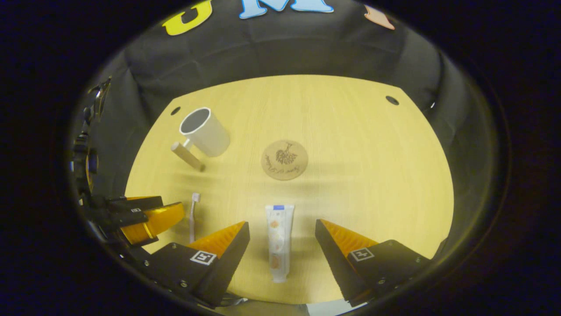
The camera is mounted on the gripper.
Operator: What gripper opening do I need for the round cork coaster (mm)?
Robot: 92 millimeters
Operator: depth from camera for the white toothpaste tube
Measure in mm.
Robot: 218 millimeters
